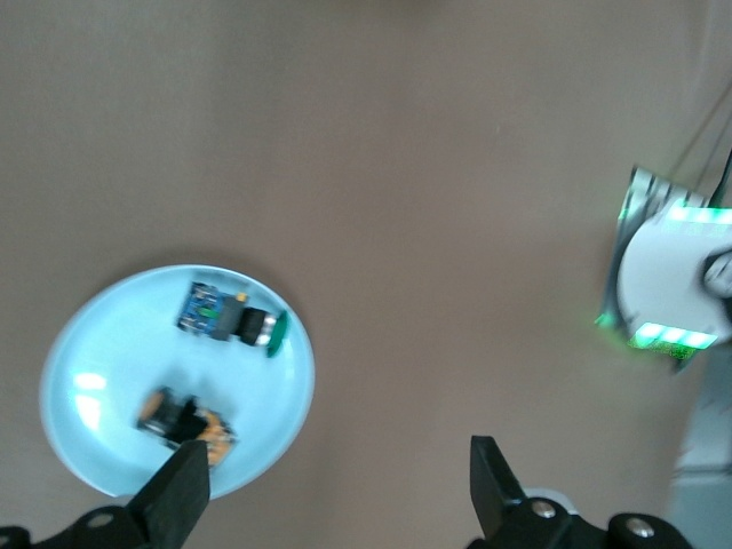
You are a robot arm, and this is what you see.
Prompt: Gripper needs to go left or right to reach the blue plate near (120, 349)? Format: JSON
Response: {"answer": "left"}

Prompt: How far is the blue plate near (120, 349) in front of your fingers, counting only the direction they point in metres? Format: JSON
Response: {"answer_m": 0.157}

